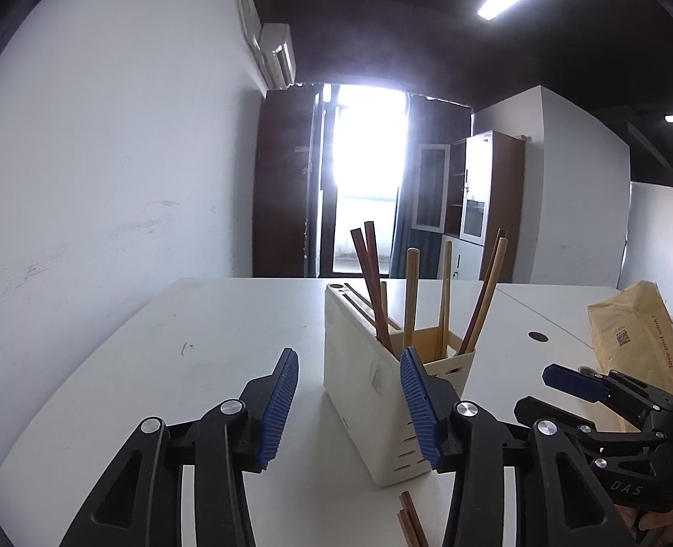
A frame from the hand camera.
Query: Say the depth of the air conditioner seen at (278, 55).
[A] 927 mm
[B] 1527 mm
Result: B
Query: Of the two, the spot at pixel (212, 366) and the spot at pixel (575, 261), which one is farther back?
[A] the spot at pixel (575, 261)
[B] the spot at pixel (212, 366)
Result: A
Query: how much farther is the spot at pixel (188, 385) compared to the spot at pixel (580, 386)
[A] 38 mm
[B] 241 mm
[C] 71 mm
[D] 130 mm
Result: B
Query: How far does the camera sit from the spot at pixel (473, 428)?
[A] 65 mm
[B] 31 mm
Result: A
